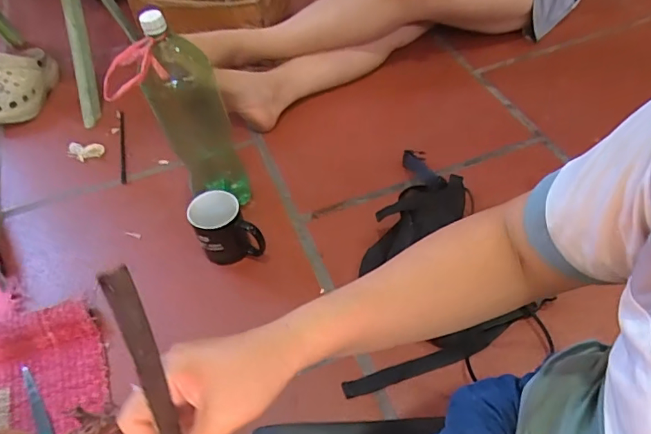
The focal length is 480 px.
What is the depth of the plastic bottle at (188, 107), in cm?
75.1
